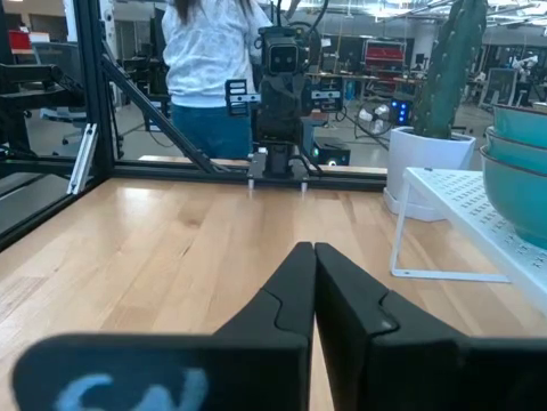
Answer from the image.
farther one between point x=336, y=333 and point x=384, y=34:
point x=384, y=34
farther one between point x=481, y=89 and point x=537, y=133:
point x=481, y=89
farther one between point x=279, y=74 and point x=315, y=271:
point x=279, y=74
camera-to-point x=512, y=158 distance (metres):
0.225
